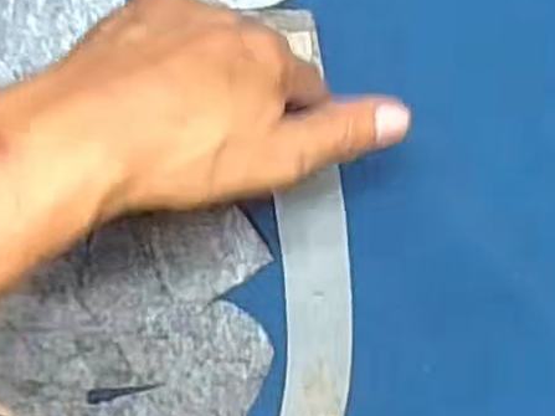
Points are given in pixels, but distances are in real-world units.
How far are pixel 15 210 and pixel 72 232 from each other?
1.7 cm

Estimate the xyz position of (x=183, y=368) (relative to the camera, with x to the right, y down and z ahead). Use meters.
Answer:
(-0.044, 0.077, 0.426)

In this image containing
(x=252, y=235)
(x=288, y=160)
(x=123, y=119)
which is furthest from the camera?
(x=252, y=235)

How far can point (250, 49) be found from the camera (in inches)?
12.64

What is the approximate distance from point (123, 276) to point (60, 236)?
16.0 cm

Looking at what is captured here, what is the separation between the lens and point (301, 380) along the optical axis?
419mm

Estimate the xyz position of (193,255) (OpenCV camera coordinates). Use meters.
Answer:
(-0.039, 0.023, 0.427)

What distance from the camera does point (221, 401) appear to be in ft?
1.39

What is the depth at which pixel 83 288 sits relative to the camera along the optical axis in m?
0.43

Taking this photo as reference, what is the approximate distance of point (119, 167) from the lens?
0.916 ft

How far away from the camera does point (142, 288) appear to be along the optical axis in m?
0.43

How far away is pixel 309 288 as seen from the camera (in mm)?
422

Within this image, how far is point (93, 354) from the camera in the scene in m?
0.43

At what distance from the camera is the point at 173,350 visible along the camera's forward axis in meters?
0.43

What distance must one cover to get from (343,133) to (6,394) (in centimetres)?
21.2

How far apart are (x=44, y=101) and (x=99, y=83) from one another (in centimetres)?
1.8

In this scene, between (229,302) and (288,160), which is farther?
(229,302)

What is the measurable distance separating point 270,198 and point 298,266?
0.04m

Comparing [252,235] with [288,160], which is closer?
[288,160]

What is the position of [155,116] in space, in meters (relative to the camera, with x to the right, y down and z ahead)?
(-0.037, -0.028, 0.287)

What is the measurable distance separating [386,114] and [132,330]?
168 mm

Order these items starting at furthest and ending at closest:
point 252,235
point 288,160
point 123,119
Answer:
point 252,235, point 288,160, point 123,119
